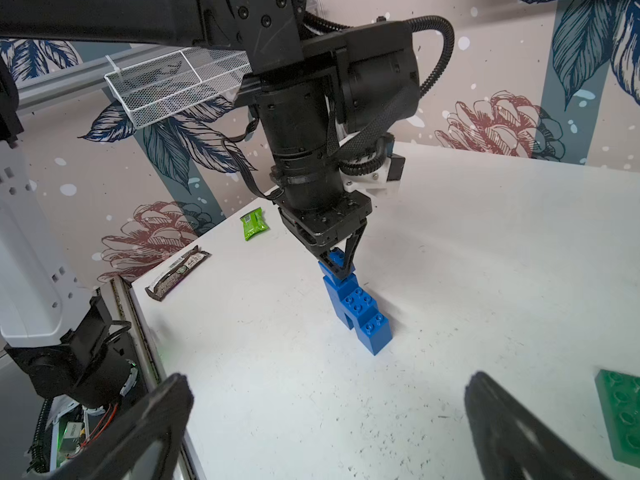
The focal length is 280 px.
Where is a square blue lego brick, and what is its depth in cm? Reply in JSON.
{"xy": [376, 332], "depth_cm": 33.0}
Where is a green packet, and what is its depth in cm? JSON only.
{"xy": [253, 218], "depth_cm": 64.7}
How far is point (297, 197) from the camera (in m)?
0.255
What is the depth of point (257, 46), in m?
0.178
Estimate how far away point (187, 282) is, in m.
0.559
